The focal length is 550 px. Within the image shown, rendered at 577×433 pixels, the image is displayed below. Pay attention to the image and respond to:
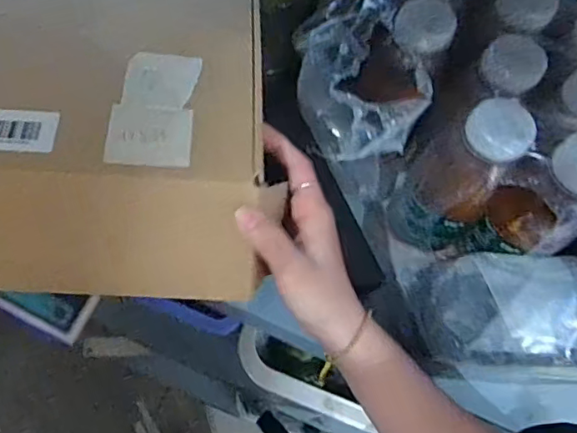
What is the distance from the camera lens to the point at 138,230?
308 mm

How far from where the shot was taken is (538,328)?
406 mm

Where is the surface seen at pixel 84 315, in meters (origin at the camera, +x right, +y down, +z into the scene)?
(-0.164, 0.080, 0.433)

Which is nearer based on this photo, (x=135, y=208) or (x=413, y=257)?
(x=135, y=208)

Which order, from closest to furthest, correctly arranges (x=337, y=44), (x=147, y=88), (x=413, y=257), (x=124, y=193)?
(x=124, y=193) → (x=147, y=88) → (x=337, y=44) → (x=413, y=257)

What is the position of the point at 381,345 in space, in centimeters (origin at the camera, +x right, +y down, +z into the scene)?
(5.6, 8.0, 35.5)

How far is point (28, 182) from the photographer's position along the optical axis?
29.7 centimetres

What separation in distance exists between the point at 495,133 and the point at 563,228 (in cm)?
8.8

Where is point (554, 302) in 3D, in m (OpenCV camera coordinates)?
(0.185, 0.060, 0.414)

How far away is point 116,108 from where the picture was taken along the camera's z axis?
1.061ft

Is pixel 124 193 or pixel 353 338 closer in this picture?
pixel 124 193

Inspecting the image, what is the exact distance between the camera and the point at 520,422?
0.45 m

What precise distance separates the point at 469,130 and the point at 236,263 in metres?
0.18

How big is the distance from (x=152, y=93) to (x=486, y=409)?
0.35 m

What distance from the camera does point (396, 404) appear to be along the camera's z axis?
0.36 meters

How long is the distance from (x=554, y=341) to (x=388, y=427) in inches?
5.21

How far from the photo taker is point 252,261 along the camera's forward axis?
319 mm

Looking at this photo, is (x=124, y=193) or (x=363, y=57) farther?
(x=363, y=57)

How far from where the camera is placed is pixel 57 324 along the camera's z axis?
431 mm

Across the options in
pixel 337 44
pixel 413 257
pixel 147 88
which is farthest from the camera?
pixel 413 257

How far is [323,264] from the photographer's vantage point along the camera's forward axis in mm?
332

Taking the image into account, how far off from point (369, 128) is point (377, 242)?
0.16 m

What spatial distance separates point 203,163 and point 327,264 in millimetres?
94
